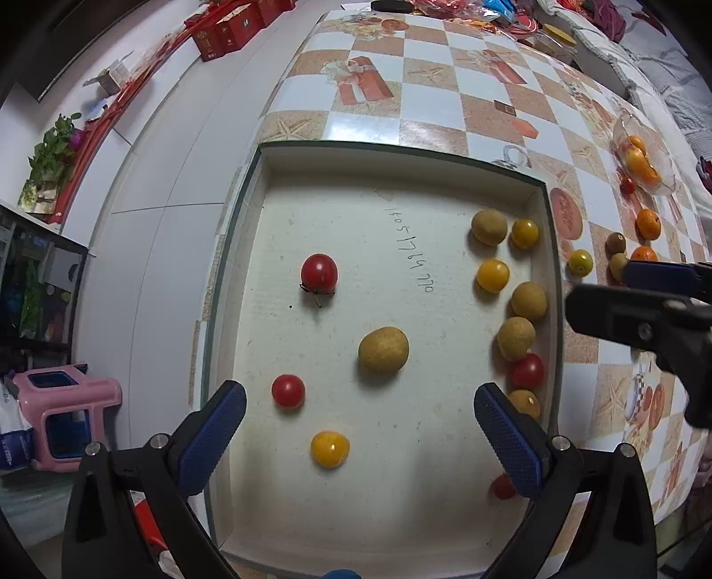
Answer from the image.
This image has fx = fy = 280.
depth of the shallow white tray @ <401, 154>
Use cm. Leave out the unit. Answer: 16.0
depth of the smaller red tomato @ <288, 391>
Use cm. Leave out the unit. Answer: 14.4
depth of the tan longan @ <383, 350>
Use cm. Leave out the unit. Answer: 14.1
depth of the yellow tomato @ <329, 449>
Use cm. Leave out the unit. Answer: 13.7
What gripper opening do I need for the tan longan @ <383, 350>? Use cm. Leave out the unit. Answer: 2.7
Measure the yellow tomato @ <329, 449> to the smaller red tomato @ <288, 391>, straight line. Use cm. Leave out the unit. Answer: 4.0
